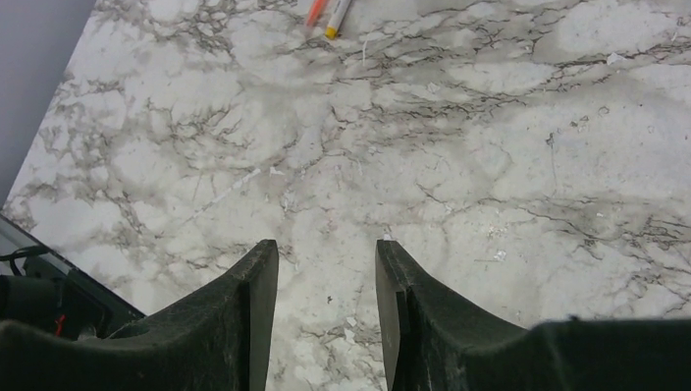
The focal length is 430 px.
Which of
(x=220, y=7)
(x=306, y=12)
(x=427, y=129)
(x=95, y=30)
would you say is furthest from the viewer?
(x=95, y=30)

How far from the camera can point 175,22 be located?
542 mm

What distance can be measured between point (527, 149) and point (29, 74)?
2.419ft

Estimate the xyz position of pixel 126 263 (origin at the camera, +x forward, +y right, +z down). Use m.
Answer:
(0.461, -0.238, 0.074)

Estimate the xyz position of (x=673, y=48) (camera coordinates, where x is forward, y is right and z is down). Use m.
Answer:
(0.261, 0.205, -0.091)

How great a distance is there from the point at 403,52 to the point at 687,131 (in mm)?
206

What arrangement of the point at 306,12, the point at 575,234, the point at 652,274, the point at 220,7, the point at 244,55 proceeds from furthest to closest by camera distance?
the point at 220,7
the point at 244,55
the point at 306,12
the point at 575,234
the point at 652,274

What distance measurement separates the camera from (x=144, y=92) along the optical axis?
531mm

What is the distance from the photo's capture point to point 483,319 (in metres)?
0.078

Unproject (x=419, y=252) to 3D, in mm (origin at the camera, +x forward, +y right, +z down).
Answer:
(305, 53, 41)

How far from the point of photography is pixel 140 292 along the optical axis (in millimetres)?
437

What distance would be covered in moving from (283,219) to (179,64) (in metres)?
0.270

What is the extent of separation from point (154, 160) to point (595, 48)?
0.440 metres

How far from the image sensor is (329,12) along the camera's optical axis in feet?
1.363

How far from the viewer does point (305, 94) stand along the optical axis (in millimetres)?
400

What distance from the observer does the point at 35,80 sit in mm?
668

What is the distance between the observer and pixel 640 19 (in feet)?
0.904

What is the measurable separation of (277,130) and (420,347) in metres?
0.352

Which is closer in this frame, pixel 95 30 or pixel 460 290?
pixel 460 290

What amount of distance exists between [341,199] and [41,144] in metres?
0.535

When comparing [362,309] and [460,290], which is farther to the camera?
[362,309]

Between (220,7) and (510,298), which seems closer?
(510,298)

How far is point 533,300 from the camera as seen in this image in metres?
0.262
